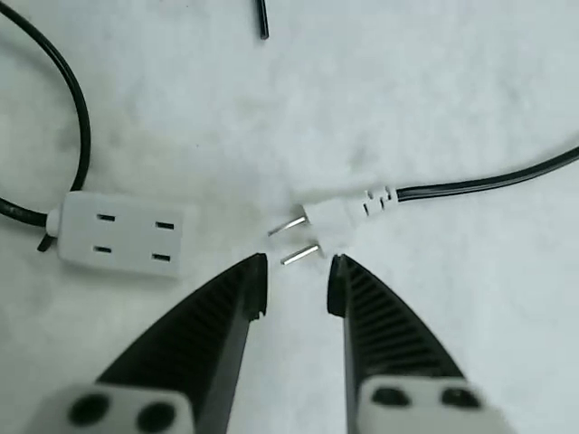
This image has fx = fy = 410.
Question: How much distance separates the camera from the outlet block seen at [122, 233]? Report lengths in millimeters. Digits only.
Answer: 165

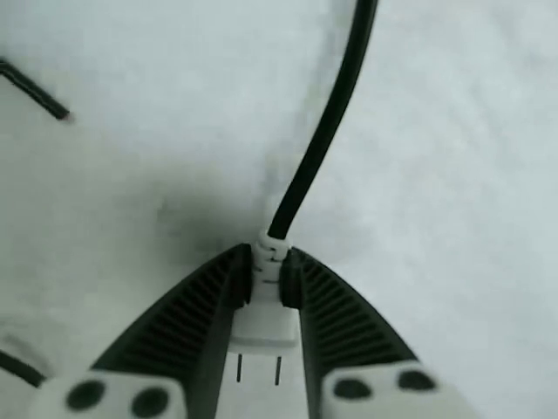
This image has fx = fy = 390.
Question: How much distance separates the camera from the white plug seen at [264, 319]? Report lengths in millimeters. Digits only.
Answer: 131

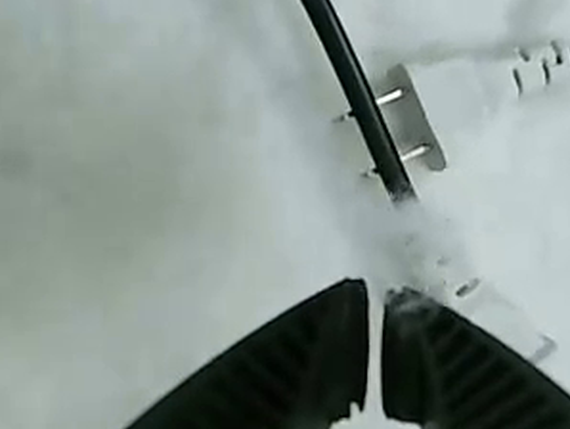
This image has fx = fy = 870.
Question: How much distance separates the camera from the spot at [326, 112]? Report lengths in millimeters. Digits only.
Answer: 182

